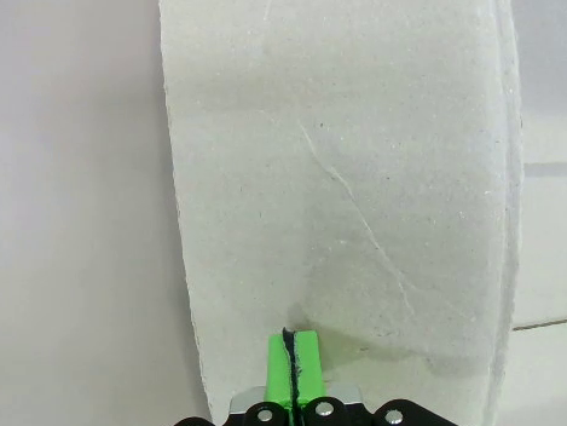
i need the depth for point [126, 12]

Around 0.194m.

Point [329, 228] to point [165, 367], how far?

Around 0.144m.

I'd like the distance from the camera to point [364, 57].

Around 0.141m.

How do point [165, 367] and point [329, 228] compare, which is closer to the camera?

Point [329, 228].

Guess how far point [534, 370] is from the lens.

Around 0.235m.

